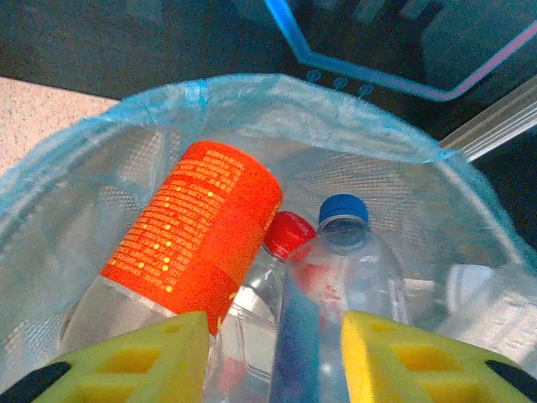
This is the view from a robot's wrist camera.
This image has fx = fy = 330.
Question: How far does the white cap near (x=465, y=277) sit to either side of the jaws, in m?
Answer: 0.114m to the right.

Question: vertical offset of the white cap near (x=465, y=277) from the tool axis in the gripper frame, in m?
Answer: 0.052m down.

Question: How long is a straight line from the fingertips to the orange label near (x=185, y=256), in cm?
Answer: About 4.7cm.

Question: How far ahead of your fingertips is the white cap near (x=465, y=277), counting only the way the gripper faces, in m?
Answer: About 0.087m.

